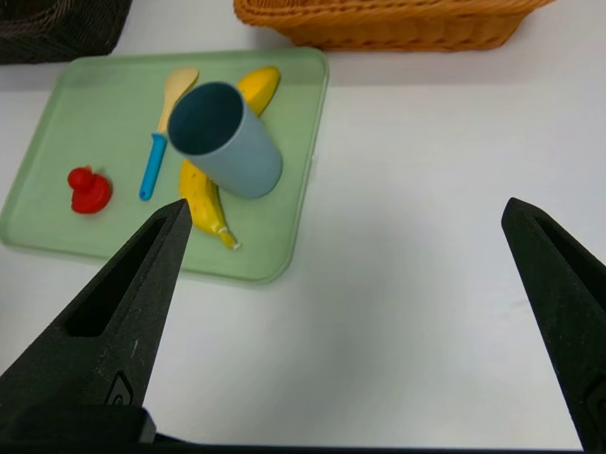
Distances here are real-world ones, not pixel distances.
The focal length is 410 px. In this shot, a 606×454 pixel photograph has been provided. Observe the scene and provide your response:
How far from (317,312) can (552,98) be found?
289 mm

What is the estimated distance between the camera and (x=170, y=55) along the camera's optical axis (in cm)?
51.0

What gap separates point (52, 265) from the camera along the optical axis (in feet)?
1.53

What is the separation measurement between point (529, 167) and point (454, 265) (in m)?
0.11

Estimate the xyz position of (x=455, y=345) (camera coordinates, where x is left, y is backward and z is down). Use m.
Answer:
(-0.121, -0.323, 0.094)

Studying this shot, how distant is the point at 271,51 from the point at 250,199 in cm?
17.9

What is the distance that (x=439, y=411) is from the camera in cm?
31.1

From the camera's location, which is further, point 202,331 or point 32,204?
point 32,204

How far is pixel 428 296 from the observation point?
0.34 meters

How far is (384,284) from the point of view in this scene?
355mm

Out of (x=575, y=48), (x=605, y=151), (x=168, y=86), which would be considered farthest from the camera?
(x=168, y=86)

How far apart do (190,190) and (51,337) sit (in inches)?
13.36

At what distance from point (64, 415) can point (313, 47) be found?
0.45 metres

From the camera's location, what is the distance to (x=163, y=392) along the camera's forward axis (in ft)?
1.24

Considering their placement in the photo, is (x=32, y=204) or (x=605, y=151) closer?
(x=605, y=151)

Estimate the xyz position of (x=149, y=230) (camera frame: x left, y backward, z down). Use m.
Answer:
(0.039, -0.104, 0.001)

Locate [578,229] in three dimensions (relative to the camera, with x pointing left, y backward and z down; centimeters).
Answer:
(-22.3, -32.5, 0.2)

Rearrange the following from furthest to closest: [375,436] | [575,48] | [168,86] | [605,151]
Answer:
1. [168,86]
2. [575,48]
3. [605,151]
4. [375,436]

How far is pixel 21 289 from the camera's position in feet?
1.53

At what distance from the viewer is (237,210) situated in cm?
41.8

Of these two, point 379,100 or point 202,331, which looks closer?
point 202,331

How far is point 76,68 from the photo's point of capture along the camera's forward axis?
55.8 cm

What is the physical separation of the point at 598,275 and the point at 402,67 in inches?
15.01
